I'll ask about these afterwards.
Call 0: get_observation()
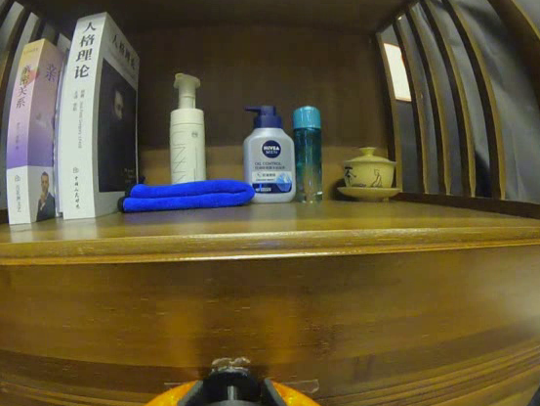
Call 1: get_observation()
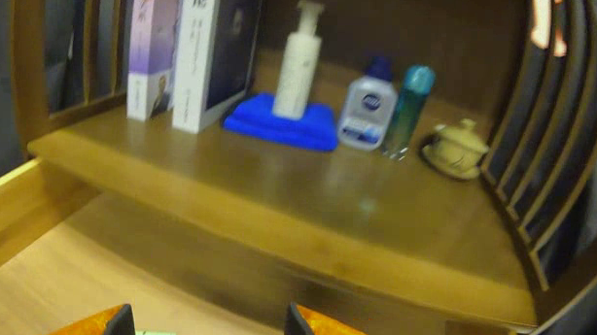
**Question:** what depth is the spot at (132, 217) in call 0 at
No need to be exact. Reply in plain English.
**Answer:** The camera is 244 millimeters from the spot at (132, 217) in call 0.

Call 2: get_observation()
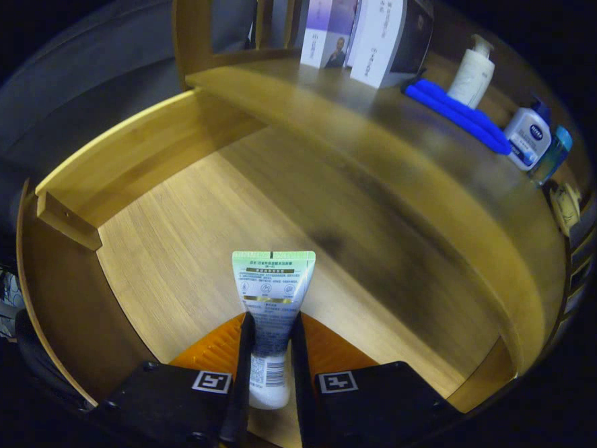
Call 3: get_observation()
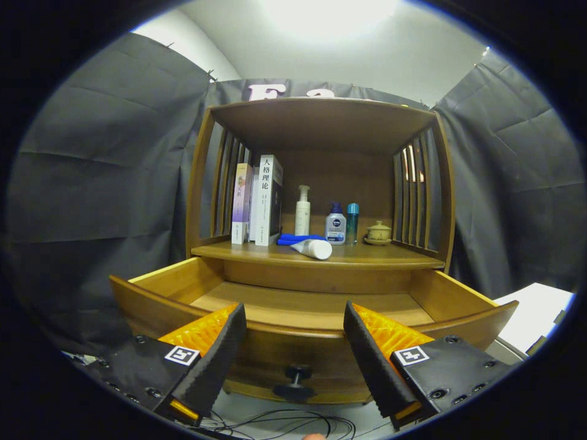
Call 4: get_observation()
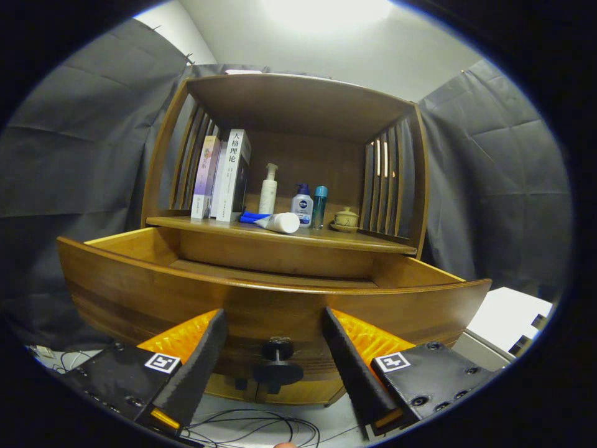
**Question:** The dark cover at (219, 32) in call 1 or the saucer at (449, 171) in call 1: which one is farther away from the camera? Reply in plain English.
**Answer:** The saucer is the more distant one.

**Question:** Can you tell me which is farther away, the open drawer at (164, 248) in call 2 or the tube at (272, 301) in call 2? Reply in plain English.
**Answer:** The more distant is the open drawer.

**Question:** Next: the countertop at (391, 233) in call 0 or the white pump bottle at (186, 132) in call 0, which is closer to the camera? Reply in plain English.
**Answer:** The countertop is the nearer one.

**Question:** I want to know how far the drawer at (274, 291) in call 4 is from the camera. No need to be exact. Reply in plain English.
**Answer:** Maybe 133 millimeters.

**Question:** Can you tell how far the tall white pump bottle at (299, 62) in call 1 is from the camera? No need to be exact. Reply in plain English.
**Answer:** Close to 388 millimeters.

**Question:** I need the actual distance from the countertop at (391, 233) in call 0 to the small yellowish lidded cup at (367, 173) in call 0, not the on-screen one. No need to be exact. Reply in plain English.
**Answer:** Looks like 277 millimeters.

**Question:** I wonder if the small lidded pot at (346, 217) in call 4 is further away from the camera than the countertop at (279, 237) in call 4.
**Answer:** Yes.

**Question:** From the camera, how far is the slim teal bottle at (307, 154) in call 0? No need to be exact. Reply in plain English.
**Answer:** I'd estimate 408 millimeters.

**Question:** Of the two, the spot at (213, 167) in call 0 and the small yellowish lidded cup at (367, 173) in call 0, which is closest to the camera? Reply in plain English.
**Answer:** The small yellowish lidded cup at (367, 173) in call 0, I think.

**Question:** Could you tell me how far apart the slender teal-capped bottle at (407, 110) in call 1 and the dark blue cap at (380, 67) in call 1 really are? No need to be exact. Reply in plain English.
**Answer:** Roughly 75 millimeters in a straight line.

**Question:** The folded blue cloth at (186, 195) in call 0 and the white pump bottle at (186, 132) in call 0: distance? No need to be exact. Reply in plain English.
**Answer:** I get 105 millimeters.

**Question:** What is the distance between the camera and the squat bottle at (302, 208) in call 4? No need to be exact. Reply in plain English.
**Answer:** Roughly 577 millimeters from the viewpoint.

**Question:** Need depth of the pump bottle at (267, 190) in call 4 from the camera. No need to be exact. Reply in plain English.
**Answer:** Close to 567 millimeters.

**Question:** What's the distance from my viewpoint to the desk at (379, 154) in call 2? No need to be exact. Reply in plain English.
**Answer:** It's 113 millimeters away.

